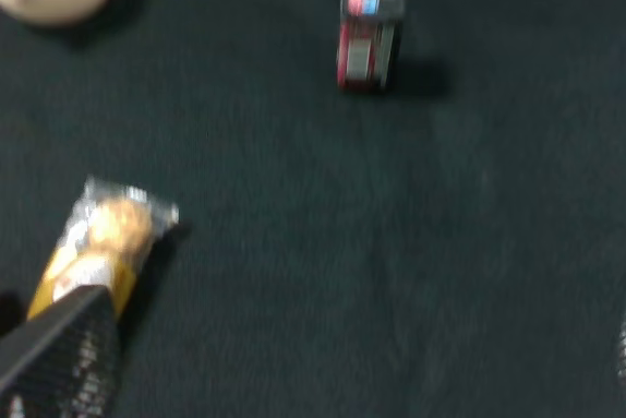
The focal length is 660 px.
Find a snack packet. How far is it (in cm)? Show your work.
Position in the image: (115, 224)
Opposite edges: (58, 241), (137, 277)
Apparent span = sqrt((137 - 58)**2 + (277 - 241)**2) = 87 px
Physical span ~ 4.9 cm
Depth = focal length * physical span / apparent span = 660 * 4.9 / 87 = 37.2 cm
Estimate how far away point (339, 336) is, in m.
0.377
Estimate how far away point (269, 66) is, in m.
0.495
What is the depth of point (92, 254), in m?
0.366
